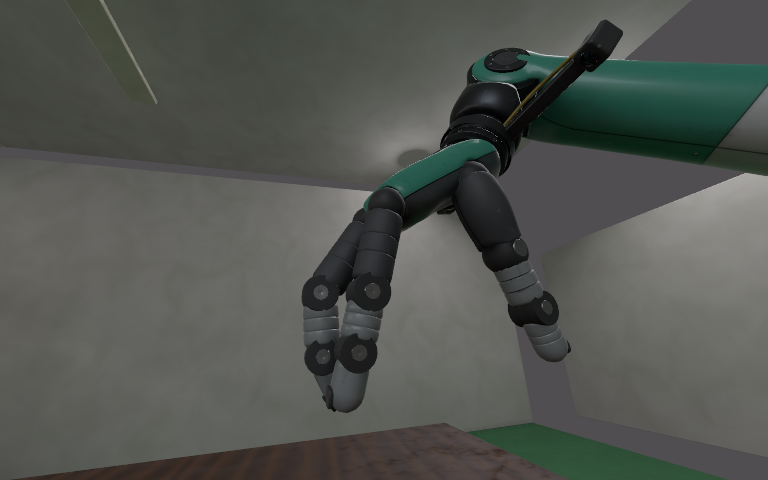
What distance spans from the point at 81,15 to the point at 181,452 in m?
3.406

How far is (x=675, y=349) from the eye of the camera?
295.1 centimetres

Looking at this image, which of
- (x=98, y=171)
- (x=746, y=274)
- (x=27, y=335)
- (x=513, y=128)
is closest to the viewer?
(x=513, y=128)

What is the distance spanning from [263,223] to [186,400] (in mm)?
1917

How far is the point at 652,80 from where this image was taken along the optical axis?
0.766 ft

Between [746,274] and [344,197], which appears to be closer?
[746,274]

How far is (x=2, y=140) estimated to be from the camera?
323.4cm

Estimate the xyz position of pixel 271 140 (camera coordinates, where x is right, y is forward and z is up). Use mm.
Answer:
(-1286, 3446, 1137)

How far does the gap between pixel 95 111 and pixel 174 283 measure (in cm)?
181.9

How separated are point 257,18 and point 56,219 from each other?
9.479 feet

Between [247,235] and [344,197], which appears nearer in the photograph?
[247,235]

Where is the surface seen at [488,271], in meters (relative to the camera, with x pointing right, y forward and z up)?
(1.475, 4.256, -0.445)

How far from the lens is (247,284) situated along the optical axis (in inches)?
130.90

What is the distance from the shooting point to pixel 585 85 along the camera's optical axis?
251mm

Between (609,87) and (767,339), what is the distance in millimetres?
3677

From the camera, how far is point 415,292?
12.608 ft

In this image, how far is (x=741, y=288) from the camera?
99.83 inches

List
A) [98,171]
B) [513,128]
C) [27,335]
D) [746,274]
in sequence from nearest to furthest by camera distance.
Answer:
[513,128]
[746,274]
[27,335]
[98,171]

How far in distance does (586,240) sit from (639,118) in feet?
14.454

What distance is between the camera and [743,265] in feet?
8.304

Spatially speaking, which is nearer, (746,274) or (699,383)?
(746,274)

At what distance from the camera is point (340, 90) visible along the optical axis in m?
2.830

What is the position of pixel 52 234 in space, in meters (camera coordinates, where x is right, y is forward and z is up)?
(-3.281, 2.984, 0.054)
